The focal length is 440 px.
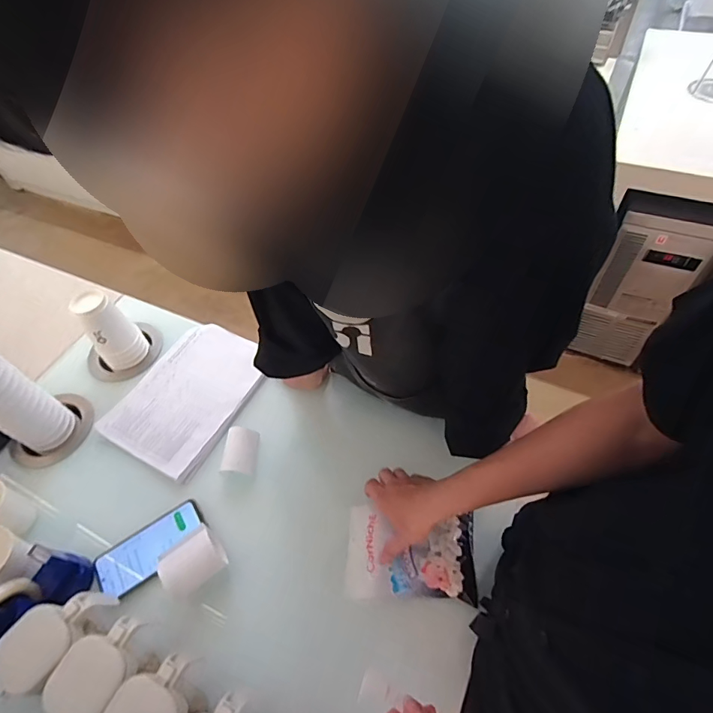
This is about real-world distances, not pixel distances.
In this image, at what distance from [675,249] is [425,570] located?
116.1cm

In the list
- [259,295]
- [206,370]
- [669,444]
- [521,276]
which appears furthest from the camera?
[206,370]

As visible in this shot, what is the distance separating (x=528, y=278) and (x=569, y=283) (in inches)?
1.53

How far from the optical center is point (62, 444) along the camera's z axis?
810 mm

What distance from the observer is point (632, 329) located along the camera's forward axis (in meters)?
1.468

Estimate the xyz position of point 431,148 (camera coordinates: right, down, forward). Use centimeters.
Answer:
(6.6, -18.2, 38.6)

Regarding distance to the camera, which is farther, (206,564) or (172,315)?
(172,315)

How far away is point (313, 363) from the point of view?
0.688 meters

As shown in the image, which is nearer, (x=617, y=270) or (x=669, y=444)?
(x=669, y=444)

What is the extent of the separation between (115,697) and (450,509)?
0.430 m

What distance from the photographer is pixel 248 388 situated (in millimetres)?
810

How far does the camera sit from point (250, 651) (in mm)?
669

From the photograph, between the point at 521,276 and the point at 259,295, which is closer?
the point at 521,276

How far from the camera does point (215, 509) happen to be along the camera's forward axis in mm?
725

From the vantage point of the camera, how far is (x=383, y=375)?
0.584 meters

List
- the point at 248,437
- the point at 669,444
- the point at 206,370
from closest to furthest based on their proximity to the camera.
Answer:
the point at 669,444, the point at 248,437, the point at 206,370

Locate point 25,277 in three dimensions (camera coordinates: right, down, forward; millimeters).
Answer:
(-768, -184, 1019)

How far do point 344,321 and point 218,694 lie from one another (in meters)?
0.557

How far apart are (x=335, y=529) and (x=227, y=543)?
0.188m

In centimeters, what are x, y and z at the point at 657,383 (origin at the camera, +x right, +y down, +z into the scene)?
(27.0, 2.4, 39.4)

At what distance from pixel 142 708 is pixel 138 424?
0.438m

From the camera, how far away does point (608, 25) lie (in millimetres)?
1282

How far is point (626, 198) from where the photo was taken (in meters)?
1.176
